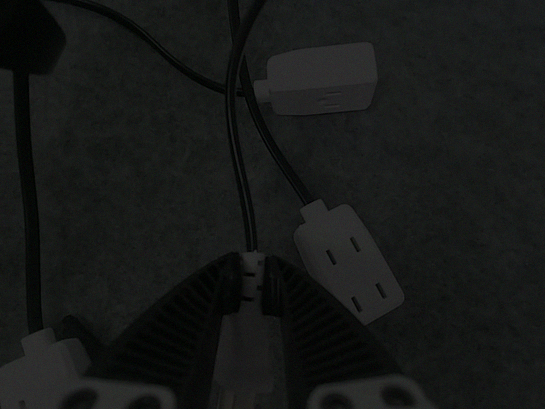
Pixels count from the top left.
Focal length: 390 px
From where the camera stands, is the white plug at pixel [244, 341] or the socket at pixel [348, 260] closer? The white plug
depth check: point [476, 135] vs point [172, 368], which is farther Point [476, 135]
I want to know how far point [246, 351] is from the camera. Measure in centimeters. Approximately 12.5 cm
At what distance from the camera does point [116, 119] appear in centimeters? Approximately 19.4 cm
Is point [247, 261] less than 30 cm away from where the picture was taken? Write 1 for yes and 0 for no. 1
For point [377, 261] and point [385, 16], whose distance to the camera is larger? Point [385, 16]
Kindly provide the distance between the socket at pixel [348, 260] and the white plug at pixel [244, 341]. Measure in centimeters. Approximately 6.2 cm
